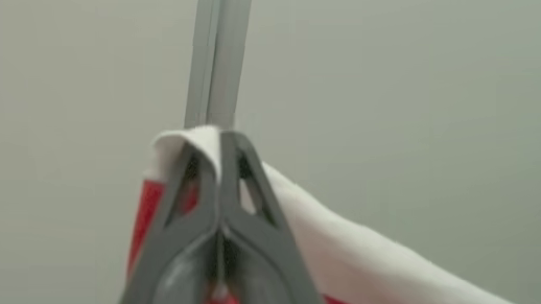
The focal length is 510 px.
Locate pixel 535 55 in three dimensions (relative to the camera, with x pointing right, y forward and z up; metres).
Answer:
(0.429, 0.852, 0.157)

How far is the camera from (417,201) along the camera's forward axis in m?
0.856

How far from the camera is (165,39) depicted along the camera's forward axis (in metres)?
0.561

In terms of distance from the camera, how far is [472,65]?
0.830 meters

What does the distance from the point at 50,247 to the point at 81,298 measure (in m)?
0.080

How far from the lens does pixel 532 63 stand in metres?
0.854

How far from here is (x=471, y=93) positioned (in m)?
0.831

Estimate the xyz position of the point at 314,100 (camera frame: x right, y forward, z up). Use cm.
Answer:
(6.0, 70.6, 7.0)

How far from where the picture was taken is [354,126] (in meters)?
0.758

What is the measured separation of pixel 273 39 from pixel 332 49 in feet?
0.320

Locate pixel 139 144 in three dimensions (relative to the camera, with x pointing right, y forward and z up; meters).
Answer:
(-0.150, 0.579, 0.008)

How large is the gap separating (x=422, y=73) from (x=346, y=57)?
0.153 m

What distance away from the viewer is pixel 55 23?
0.489 metres

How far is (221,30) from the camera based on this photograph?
1.972ft

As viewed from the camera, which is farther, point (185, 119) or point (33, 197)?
point (185, 119)

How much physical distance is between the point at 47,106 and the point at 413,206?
59.0cm

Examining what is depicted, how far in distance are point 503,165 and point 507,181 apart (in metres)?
0.033

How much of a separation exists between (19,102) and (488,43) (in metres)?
0.694

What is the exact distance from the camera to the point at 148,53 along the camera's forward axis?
0.554 meters
